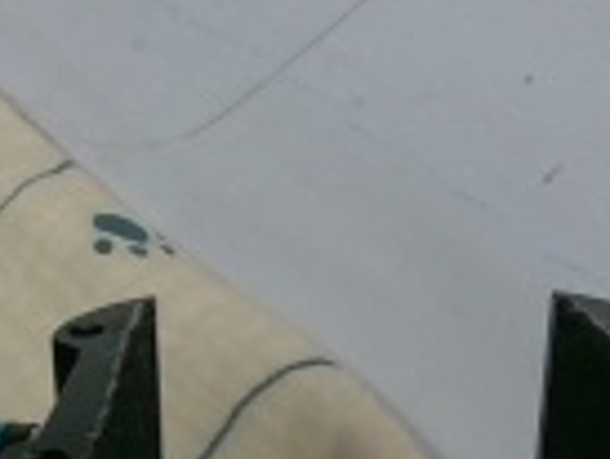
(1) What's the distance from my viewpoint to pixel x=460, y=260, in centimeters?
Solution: 16.2 cm or so.
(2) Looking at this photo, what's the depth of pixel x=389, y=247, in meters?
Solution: Around 0.165 m.
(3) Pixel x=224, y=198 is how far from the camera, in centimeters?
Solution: Somewhere near 17.5 cm.
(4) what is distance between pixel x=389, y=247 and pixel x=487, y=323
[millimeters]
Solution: They're about 21 mm apart.
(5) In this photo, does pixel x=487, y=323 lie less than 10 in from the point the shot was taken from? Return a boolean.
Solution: true
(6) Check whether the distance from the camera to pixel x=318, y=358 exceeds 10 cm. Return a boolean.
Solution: true
